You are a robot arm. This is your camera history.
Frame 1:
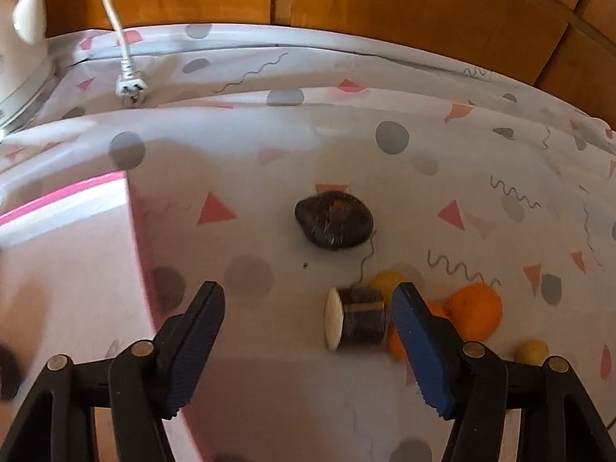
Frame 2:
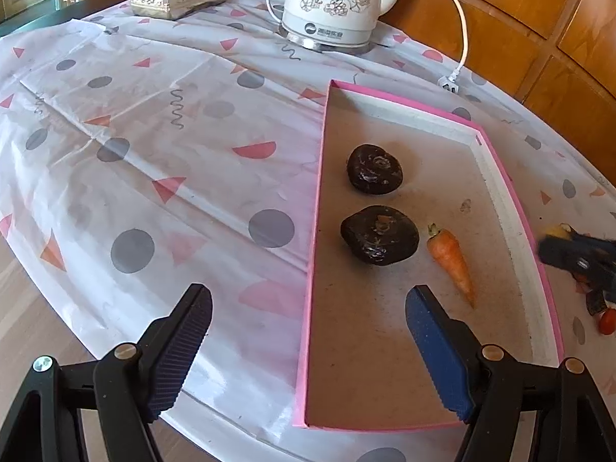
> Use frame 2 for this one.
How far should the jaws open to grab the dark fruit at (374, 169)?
approx. 0.045 m
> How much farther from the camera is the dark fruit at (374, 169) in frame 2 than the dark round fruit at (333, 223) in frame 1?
0.043 m
